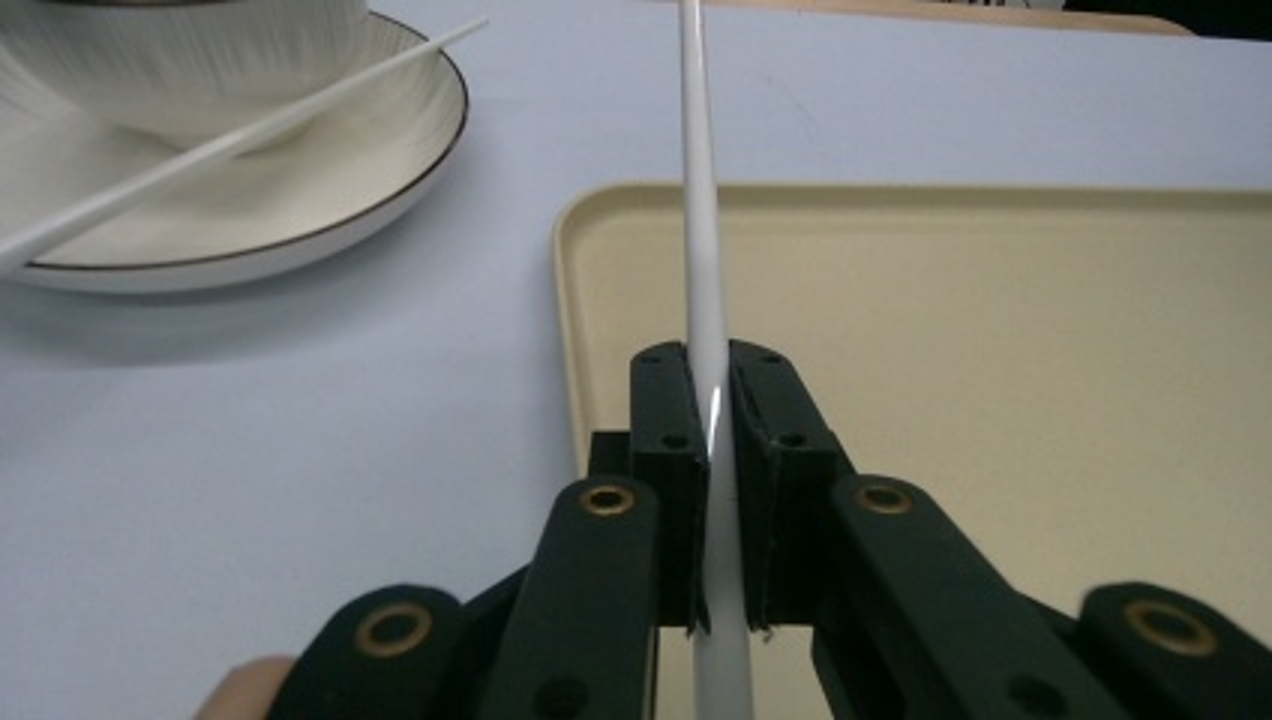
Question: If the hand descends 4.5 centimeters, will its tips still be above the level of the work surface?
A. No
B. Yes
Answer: B. Yes

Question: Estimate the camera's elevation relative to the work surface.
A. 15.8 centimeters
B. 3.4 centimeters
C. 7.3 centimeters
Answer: A. 15.8 centimeters

